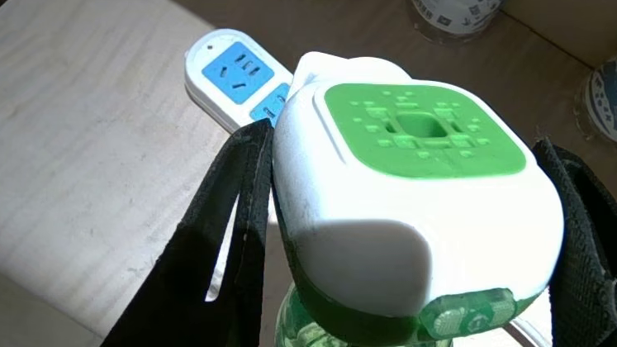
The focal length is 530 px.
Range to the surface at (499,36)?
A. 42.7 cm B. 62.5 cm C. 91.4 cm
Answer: A. 42.7 cm
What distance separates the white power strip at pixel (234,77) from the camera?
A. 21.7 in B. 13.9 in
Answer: B. 13.9 in
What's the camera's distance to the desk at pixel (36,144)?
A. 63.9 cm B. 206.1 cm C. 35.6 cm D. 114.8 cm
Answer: C. 35.6 cm
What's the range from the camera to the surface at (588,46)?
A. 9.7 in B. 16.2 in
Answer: B. 16.2 in
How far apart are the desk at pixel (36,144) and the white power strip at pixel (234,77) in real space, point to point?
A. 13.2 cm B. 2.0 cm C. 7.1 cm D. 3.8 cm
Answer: A. 13.2 cm
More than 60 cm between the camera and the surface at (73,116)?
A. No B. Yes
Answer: A. No
